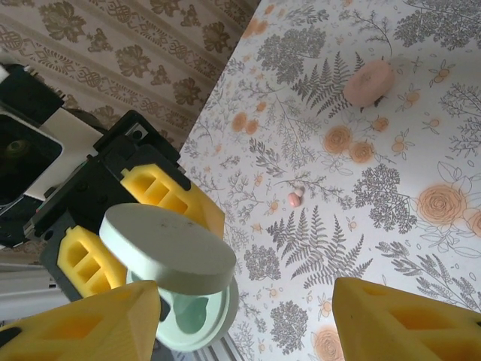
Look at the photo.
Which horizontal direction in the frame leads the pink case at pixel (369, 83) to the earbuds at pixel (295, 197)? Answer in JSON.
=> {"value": "left"}
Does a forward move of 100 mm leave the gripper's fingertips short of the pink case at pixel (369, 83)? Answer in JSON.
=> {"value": true}
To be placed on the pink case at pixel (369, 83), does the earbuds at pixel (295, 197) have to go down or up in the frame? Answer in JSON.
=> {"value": "up"}
